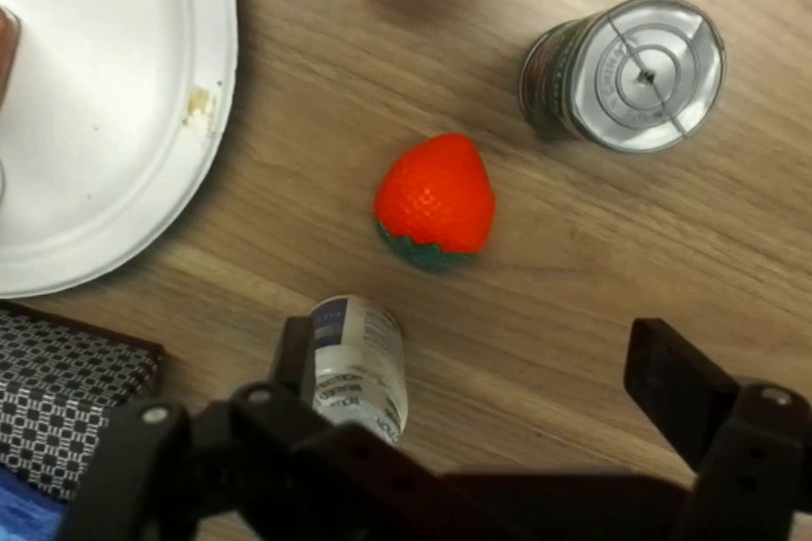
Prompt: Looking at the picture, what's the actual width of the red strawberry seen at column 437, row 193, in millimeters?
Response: 45 mm.

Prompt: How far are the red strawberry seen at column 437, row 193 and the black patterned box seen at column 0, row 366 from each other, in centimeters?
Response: 17.1 cm.

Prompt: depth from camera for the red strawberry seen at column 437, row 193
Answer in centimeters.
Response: 20.7 cm.

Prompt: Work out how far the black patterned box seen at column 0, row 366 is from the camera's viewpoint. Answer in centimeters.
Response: 21.5 cm.

